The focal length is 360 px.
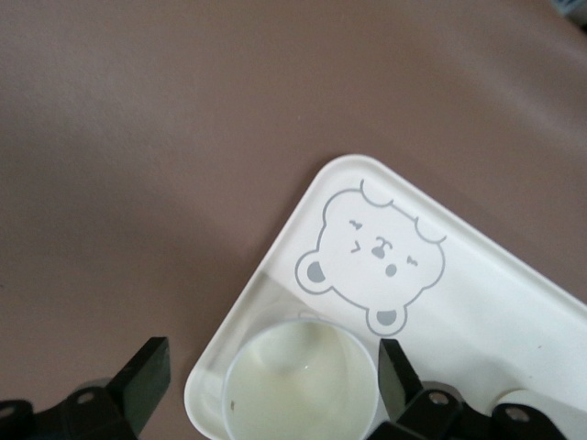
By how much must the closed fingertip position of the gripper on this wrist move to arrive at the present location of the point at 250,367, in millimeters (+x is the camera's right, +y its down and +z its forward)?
(-20, 32, 68)

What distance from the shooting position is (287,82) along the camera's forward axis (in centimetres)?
25.1

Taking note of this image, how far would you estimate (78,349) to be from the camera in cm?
23.5

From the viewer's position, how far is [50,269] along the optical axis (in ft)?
0.763

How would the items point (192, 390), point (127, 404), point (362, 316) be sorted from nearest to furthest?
point (127, 404), point (192, 390), point (362, 316)

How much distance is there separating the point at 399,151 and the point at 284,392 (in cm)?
18.5

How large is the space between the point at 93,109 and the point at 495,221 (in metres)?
0.299

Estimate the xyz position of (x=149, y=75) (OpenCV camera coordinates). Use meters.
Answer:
(-0.100, -0.101, 0.240)

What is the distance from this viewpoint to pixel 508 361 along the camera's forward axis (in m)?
0.270

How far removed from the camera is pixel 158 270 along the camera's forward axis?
240 mm

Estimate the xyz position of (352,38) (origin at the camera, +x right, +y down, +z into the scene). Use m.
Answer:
(0.041, -0.134, 0.256)

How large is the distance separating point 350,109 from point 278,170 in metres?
0.069

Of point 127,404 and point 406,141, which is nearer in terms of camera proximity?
point 127,404

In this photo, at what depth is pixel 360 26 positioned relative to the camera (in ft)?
0.843

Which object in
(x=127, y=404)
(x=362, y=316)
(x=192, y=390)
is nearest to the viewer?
(x=127, y=404)

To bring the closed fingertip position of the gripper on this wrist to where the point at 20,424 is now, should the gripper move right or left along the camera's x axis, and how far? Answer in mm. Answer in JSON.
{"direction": "left", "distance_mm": 65}

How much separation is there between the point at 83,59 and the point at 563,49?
1.151ft

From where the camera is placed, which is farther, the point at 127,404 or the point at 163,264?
the point at 163,264

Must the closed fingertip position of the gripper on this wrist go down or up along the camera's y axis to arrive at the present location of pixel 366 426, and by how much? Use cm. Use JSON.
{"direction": "down", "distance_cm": 4.5}

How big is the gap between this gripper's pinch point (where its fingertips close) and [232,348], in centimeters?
8.0

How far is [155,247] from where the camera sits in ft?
0.788

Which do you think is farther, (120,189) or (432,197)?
(432,197)

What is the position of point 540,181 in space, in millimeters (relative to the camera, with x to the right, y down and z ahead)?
(189, -33, 273)

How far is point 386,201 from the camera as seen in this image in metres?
0.255

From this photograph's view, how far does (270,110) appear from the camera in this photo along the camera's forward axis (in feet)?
0.818

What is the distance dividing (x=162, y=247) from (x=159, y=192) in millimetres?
37

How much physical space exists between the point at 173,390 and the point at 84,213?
0.439ft
